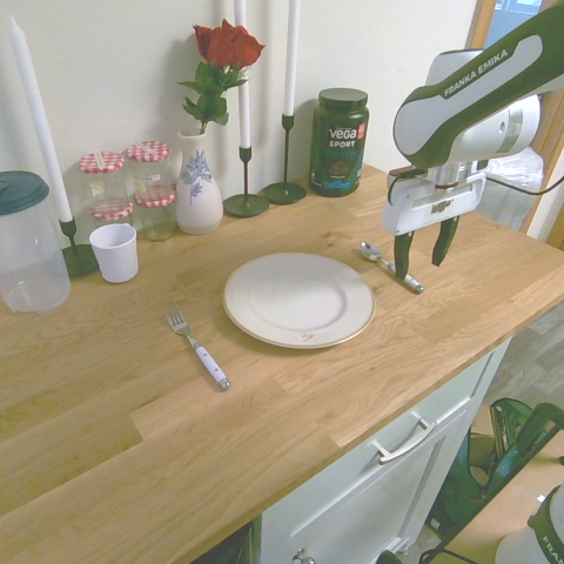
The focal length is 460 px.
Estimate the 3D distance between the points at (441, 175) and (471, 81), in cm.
21.5
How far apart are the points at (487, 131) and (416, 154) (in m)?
0.083
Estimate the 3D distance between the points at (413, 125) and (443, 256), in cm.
32.9
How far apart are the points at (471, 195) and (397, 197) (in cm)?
16.8
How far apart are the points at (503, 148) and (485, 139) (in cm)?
3.9
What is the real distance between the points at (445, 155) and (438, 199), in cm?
18.0
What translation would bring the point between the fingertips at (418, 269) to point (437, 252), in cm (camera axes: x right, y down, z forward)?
3.5, -3.1, 0.4
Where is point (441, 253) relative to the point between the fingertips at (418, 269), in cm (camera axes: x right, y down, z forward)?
3.9, -2.9, -0.2
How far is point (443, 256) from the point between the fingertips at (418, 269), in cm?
4.9
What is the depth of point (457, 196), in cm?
74.9
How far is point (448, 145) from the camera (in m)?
0.548
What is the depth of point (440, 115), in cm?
53.0
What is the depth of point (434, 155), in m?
0.561
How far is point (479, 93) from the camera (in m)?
0.481
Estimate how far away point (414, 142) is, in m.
0.568
